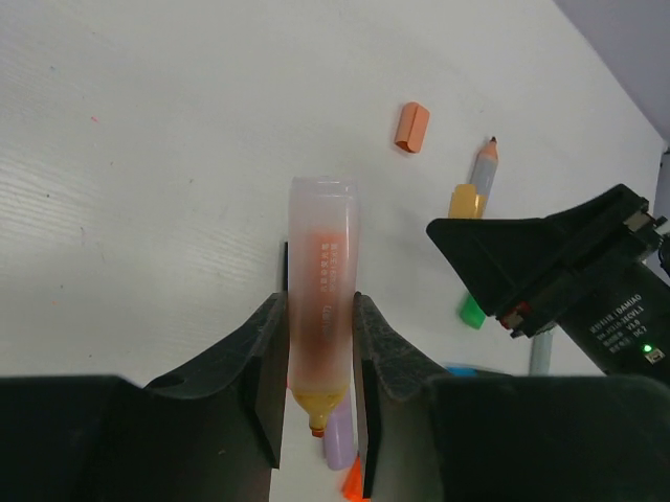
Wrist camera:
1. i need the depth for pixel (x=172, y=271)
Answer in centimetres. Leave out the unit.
25.7
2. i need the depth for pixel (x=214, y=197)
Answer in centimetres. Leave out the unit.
27.1
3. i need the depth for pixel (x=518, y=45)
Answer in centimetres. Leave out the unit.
45.6
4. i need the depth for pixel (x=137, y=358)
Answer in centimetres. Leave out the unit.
24.6
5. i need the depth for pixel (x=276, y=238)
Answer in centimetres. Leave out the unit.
29.7
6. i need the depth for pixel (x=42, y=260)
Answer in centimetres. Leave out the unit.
21.9
